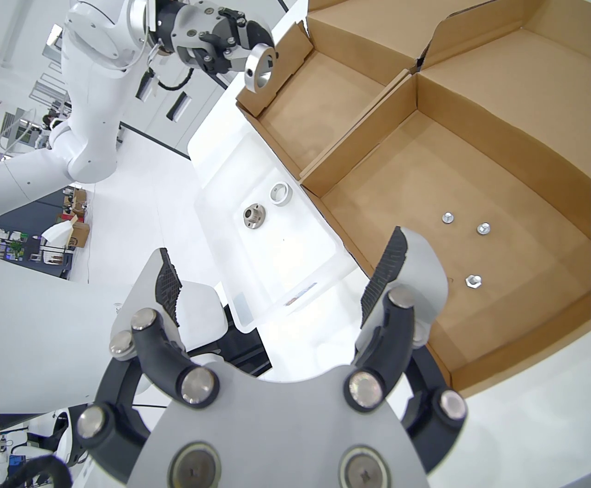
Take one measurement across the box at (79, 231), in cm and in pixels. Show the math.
Actual size ≈ 42.6 cm
Opposite edges: (76, 247), (82, 222)
Size in pixels = √((82 − 76)² + (247 − 222)²) = 26 px
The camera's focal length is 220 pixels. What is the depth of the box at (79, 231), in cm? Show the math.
Distance = focal length × actual size / size in pixels = 220 × 42.6 / 26 = 360.5 cm
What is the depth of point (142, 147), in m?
3.195
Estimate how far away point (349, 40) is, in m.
0.377
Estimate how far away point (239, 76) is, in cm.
64.1
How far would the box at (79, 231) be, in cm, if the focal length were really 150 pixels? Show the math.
Distance = focal length × actual size / size in pixels = 150 × 42.6 / 26 = 245.8 cm
